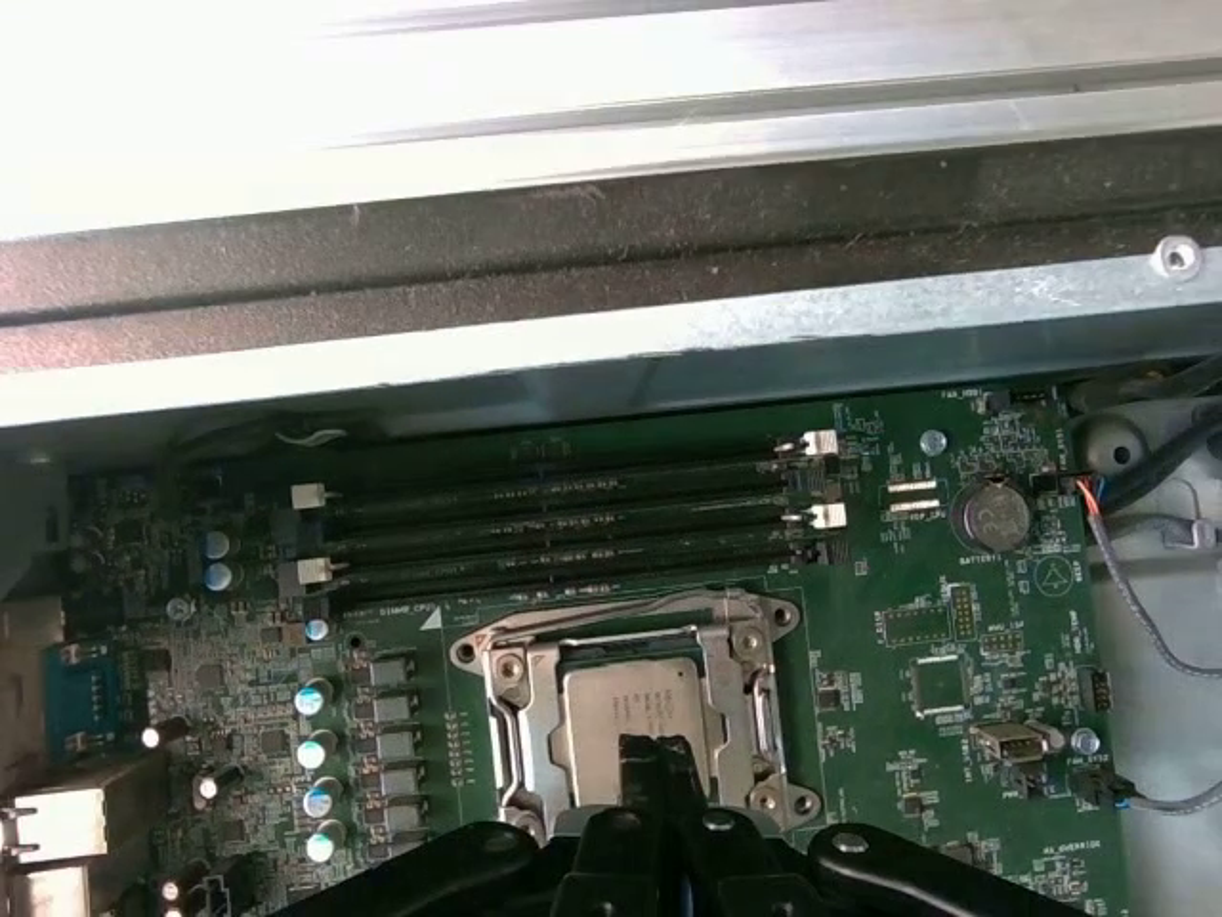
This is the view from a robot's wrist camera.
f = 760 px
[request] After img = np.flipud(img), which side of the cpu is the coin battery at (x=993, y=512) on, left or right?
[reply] Right
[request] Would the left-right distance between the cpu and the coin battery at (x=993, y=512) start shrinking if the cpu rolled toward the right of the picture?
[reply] Yes
